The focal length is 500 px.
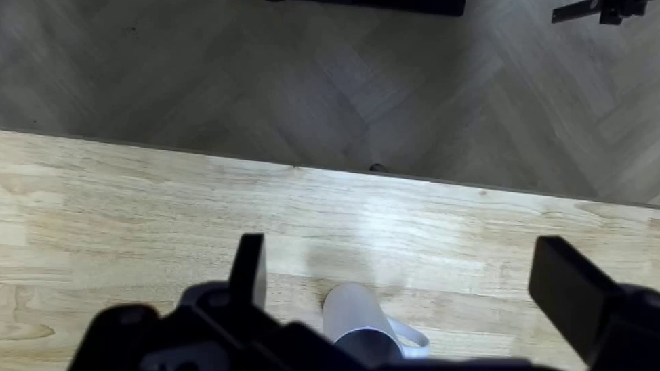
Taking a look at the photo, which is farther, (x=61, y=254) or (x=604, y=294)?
(x=61, y=254)

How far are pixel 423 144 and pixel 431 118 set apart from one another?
0.079 m

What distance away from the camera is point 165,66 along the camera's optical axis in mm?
1364

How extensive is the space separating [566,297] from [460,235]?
19.33 inches

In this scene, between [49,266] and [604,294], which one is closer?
[604,294]

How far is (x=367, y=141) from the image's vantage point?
1455 millimetres

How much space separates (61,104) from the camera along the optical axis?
1361 millimetres

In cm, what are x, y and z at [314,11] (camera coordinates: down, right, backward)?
(-47.6, -4.5, -137.1)

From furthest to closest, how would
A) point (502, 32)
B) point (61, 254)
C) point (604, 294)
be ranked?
point (502, 32) → point (61, 254) → point (604, 294)

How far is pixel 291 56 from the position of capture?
1389mm

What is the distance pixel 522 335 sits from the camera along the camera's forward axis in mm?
660

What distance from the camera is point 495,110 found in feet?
4.825

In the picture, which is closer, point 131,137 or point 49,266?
point 49,266

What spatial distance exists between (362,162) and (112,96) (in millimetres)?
734

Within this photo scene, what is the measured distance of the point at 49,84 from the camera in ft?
4.420

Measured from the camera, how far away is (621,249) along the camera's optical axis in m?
0.643

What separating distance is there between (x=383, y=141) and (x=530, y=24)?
1.710 feet

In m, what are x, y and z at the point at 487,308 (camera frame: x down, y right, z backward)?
(0.159, 0.202, -0.647)

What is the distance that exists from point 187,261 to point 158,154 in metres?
0.136

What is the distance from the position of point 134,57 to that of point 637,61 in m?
1.426

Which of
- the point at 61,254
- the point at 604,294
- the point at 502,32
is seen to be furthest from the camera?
the point at 502,32

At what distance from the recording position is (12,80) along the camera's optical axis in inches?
52.64

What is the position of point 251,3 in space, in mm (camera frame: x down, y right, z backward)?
(-496, -214, -1352)
